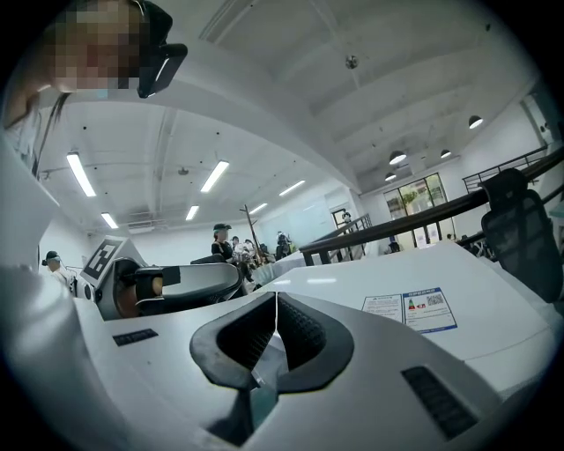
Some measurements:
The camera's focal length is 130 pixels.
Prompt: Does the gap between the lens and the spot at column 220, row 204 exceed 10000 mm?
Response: No

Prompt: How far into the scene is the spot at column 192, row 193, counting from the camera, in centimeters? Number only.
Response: 387.3

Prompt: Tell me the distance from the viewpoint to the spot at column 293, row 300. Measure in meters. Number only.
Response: 0.087

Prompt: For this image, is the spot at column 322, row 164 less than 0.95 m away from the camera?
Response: No

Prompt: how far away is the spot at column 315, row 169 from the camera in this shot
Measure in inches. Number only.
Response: 189.8

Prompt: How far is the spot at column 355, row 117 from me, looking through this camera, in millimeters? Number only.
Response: 2507

